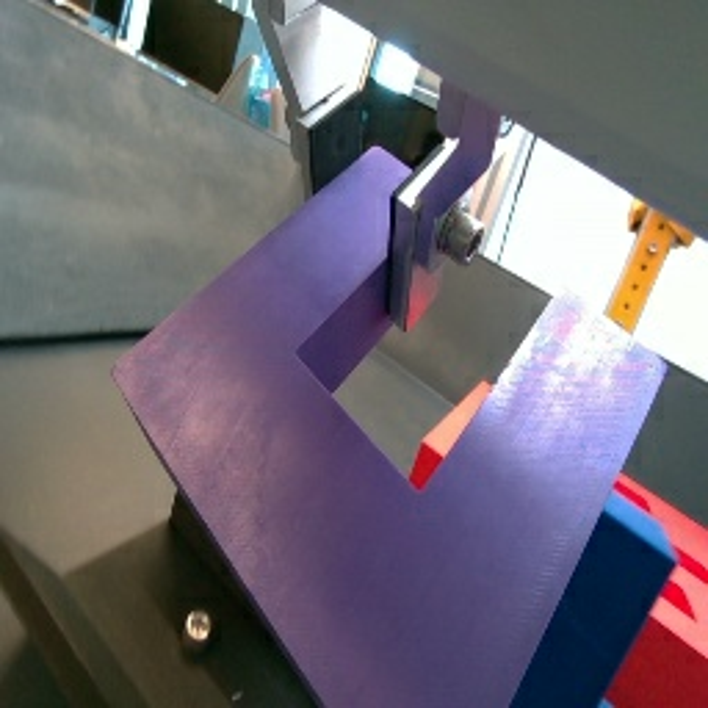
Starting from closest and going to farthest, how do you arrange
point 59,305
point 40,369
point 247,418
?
point 247,418 < point 40,369 < point 59,305

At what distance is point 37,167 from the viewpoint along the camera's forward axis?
29.7 cm

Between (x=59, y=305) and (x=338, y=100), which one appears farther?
(x=59, y=305)

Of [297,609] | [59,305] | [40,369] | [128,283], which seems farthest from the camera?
[128,283]

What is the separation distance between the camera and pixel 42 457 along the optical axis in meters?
0.21

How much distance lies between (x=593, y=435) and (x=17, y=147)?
1.178 feet

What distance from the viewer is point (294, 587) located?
11.5cm

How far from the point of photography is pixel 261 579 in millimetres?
116

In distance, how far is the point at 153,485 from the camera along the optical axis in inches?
8.85

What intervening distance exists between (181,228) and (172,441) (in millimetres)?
304

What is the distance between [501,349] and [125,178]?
1.442ft

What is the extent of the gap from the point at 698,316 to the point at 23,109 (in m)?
2.08

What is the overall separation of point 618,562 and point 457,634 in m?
0.09

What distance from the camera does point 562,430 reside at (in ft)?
0.44

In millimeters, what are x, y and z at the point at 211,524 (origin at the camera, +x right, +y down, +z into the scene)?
(-39, 37, 123)

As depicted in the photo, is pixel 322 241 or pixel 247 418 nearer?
pixel 247 418

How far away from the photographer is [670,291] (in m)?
1.69

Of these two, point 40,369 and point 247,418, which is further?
point 40,369

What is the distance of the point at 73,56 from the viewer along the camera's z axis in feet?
1.13

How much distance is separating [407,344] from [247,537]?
0.48 m

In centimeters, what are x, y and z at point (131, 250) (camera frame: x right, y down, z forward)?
(-17.3, -6.3, 34.6)

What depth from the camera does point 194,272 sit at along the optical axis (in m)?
0.40

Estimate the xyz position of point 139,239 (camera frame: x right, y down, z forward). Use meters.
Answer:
(-0.172, -0.071, 0.357)
